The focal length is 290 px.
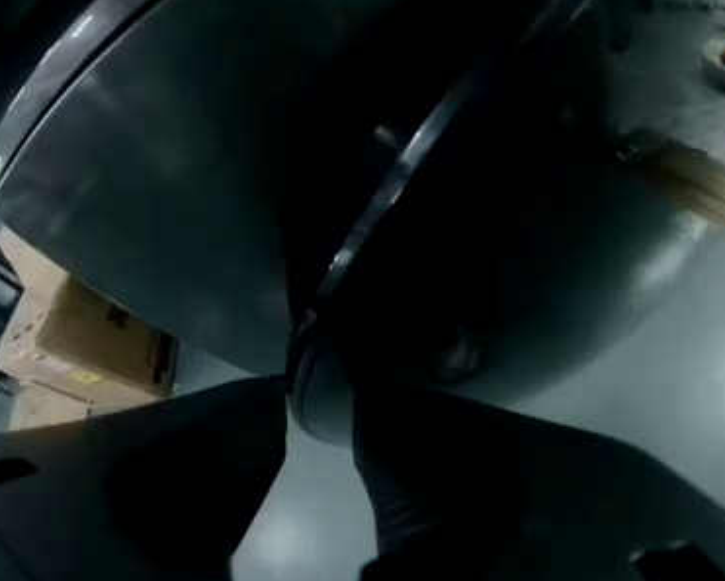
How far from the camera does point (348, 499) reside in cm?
61.0

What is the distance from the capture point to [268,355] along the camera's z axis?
18.4 cm

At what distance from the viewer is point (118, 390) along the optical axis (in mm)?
767

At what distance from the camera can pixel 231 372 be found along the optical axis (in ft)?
2.814

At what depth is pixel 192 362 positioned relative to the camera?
0.921 meters

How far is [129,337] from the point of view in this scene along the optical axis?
0.800 m

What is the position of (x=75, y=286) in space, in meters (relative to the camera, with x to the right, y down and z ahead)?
(-0.822, 0.028, 0.632)

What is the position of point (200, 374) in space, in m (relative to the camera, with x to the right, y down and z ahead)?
(-0.520, 0.293, 0.889)

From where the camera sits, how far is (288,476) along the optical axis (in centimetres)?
66.9

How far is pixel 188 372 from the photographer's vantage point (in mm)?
906

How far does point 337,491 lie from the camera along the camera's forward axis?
626 millimetres
